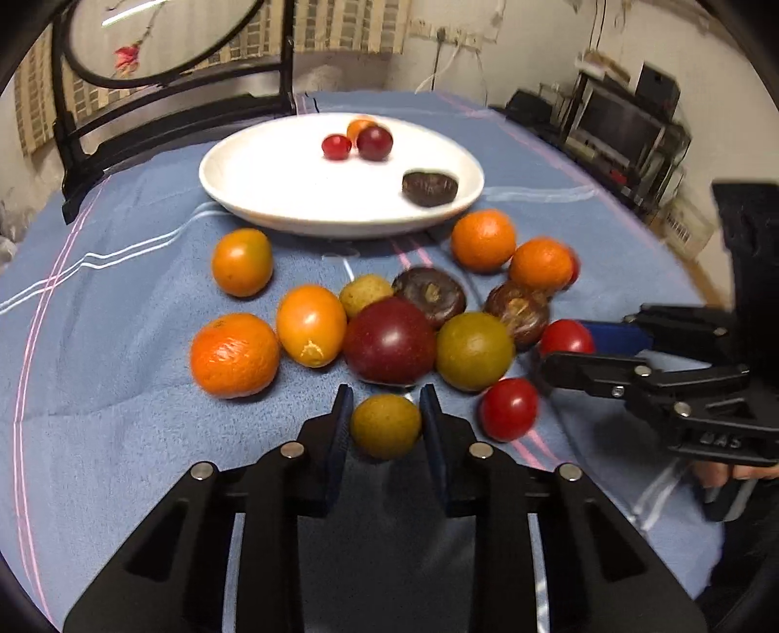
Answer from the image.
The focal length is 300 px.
The vertical direction in the picture that takes the dark chestnut to the small yellow-green fruit at x=384, y=429 is down.
The displacement taking the dark red plum at x=389, y=341 to the green-yellow fruit at x=474, y=351, expressed in the camera's left/right, up/down and forward/back, is 37 mm right, 5 mm down and 5 mm forward.
the depth move for the dark chestnut to reach the small yellow-green fruit at x=384, y=429, relative to the camera, is closer
